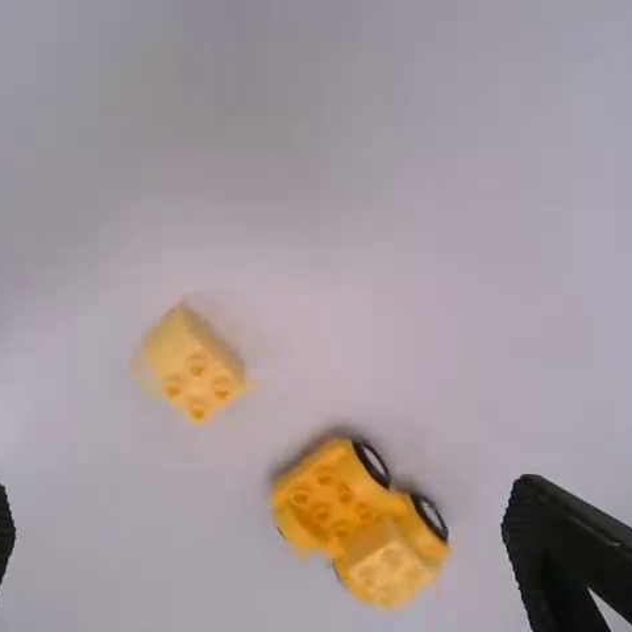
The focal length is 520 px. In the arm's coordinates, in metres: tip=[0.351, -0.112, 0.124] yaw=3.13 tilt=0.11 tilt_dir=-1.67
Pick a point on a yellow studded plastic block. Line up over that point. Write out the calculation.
Yellow studded plastic block: at (198, 371)
Where the gripper would land: (255, 283)
Error right in the picture ≈ -0.028 m
Error up in the picture ≈ -0.036 m
Picture right, in the arm's axes = (cos(yaw), sin(yaw)) = (cos(3.13), sin(3.13)) = (-1.000, 0.012)
Picture up, in the arm's axes = (-sin(yaw), cos(yaw)) = (-0.012, -1.000)
Move = error right × picture right + error up × picture up = -0.028 × (-1.000, 0.012) + (-0.036) × (-0.012, -1.000) = (0.028, 0.036) m
Goal = tip + move = (0.351, -0.112) + (0.028, 0.036) = (0.379, -0.076) m
Length of the move = √(0.028² + 0.036²) = 0.046 m
Lined up before the move (within 0.02 m)? 0.046 ≥ 0.02, so no
